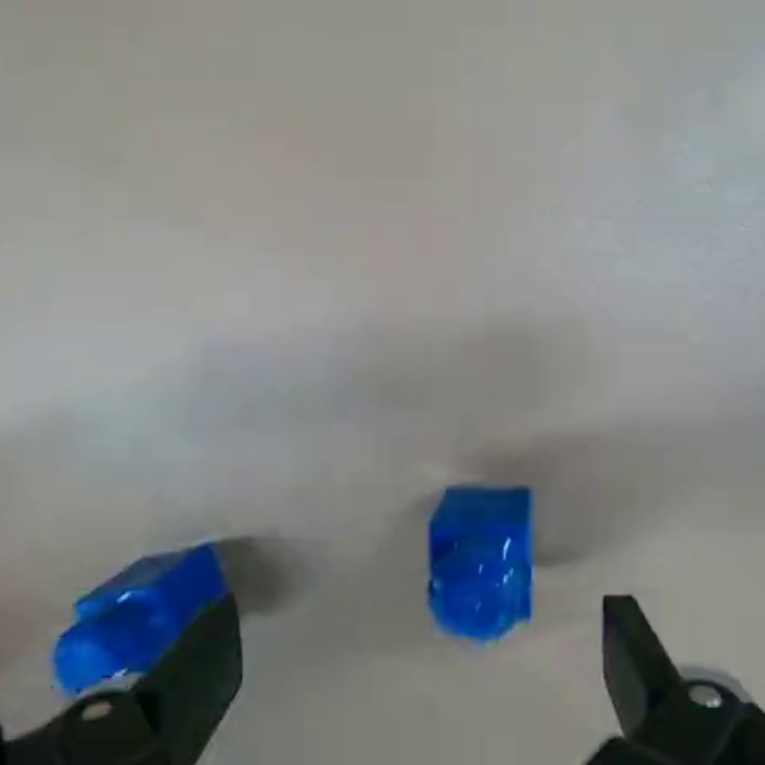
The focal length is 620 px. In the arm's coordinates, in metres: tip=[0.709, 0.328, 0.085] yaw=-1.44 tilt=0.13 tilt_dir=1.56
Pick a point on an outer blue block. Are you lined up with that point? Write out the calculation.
Outer blue block: at (480, 560)
Where the gripper would land: (444, 561)
Offset right in the image ≈ 0.010 m
Offset up in the image ≈ 0.002 m
Image right, in the arm's axes = (cos(yaw), sin(yaw)) = (cos(-1.44), sin(-1.44)) = (0.130, -0.991)
Image up, in the arm's axes = (-sin(yaw), cos(yaw)) = (0.991, 0.130)
Move = offset right × image right + offset up × image up = 0.010 × (0.130, -0.991) + 0.002 × (0.991, 0.130) = (0.003, -0.010) m
Goal = tip + move = (0.709, 0.328) + (0.003, -0.010) = (0.712, 0.318) m
Distance to move = √(0.003² + (-0.010)²) = 0.010 m
Lined up (within 0.02 m)? 0.010 < 0.02, so yes
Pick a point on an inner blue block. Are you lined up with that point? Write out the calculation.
Inner blue block: at (141, 614)
Where the gripper would land: (444, 561)
Offset right in the image ≈ -0.102 m
Offset up in the image ≈ -0.024 m
Image right, in the arm's axes = (cos(yaw), sin(yaw)) = (cos(-1.44), sin(-1.44)) = (0.130, -0.991)
Image up, in the arm's axes = (-sin(yaw), cos(yaw)) = (0.991, 0.130)
Move = offset right × image right + offset up × image up = -0.102 × (0.130, -0.991) + (-0.024) × (0.991, 0.130) = (-0.037, 0.098) m
Goal = tip + move = (0.709, 0.328) + (-0.037, 0.098) = (0.672, 0.426) m
Distance to move = √((-0.037)² + 0.098²) = 0.105 m
Lined up (within 0.02 m)? 0.105 ≥ 0.02, so no
